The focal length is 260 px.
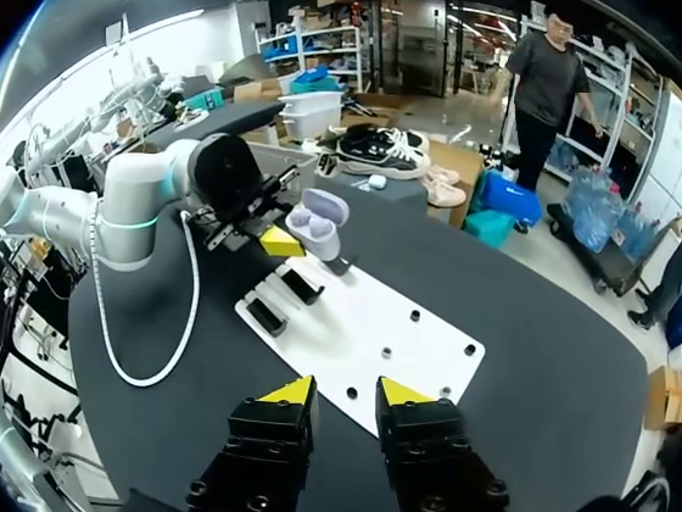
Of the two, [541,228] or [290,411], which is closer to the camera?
[290,411]

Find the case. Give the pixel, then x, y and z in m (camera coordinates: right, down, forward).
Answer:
(316, 227), at (-0.019, -0.022, 0.197)

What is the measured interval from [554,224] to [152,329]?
226.6 cm

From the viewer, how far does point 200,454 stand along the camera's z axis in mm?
199

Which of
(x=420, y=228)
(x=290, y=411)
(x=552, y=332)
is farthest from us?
(x=420, y=228)

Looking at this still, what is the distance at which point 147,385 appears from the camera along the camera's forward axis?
254 mm

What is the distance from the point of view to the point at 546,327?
274 millimetres

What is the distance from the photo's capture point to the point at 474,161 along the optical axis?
1118 mm

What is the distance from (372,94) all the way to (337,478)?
3.08 m

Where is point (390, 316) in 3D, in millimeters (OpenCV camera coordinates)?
(61, 74, 306)

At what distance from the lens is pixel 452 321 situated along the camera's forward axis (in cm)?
30.1

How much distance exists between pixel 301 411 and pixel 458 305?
295 mm

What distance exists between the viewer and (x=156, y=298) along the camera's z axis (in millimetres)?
365

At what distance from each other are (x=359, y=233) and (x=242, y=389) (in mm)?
296

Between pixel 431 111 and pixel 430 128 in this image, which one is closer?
pixel 430 128

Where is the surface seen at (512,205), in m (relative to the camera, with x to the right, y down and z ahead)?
(0.870, -0.282, 1.092)

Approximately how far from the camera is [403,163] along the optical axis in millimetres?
734

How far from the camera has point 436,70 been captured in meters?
3.79
